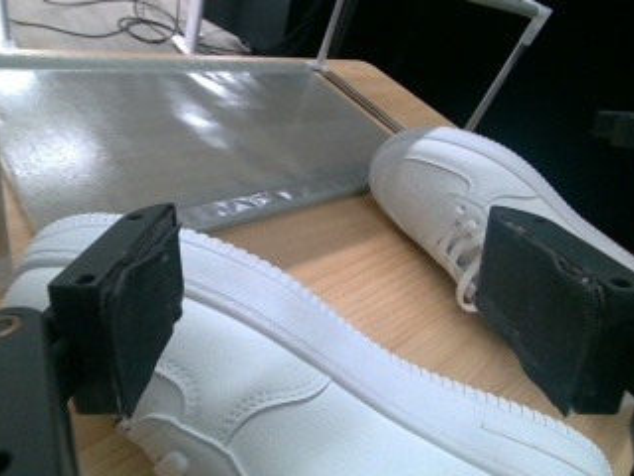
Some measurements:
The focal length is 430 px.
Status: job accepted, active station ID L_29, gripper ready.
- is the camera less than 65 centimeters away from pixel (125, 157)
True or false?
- true
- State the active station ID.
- L_29
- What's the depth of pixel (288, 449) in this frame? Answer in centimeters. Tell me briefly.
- 15.9 centimeters or so.
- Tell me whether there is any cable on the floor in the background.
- Yes, there is a dark cable on the floor.
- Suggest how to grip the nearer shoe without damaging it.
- Gently, by its firm sole edge.
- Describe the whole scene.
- Two white shoes lie on a light wood-grain surface, seen between the dark jaws of a gripper. Behind them is a flat, shiny grey panel or sheet, with white frame bars around it. The background shows dark areas and some cables on a pale floor.
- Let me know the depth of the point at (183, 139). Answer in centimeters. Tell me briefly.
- About 39.5 centimeters from the camera.
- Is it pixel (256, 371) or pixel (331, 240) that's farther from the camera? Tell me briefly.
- Pixel (331, 240).
